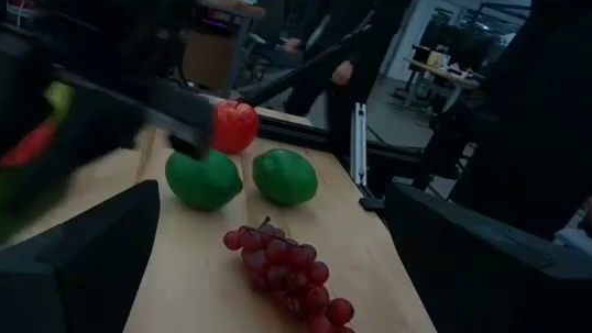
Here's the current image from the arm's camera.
Q: Width of the fruit @ (284, 173) please. Tell me briefly.
A: About 8.0 cm.
Q: Say the depth of the fruit @ (284, 173). Tell me briefly.
A: About 44.2 cm from the camera.
